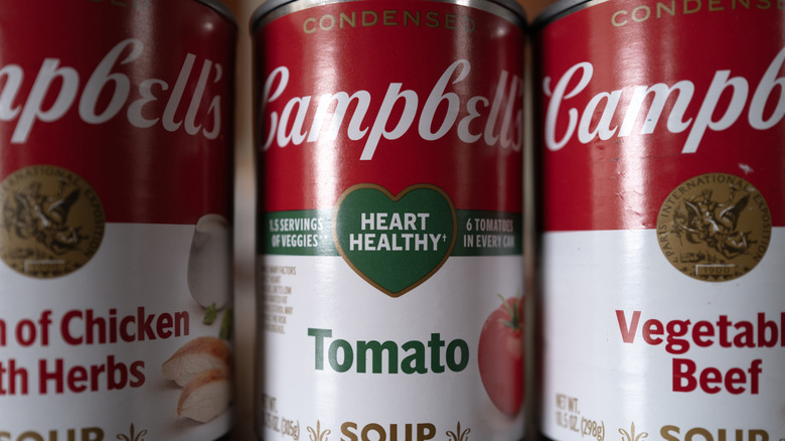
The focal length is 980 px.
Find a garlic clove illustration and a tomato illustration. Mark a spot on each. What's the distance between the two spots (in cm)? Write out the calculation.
Garlic clove illustration: at (210, 262), depth ~ 24.2 cm
Tomato illustration: at (503, 355), depth ~ 24.4 cm
Offset in the image plane ~ 7.6 cm
Depth offset = 24.4 - 24.2 = 0.2 cm
Straight-line distance = sqrt(offset in the image plane**2 + depth offset**2) = sqrt(7.6**2 + 0.2**2) = 7.6 cm
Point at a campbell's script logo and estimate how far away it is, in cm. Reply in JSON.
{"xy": [397, 124], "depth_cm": 23.2}
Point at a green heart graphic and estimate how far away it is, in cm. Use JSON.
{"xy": [395, 234], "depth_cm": 23.1}
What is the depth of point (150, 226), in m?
0.227
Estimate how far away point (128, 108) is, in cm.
22.4
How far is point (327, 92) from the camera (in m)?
0.234
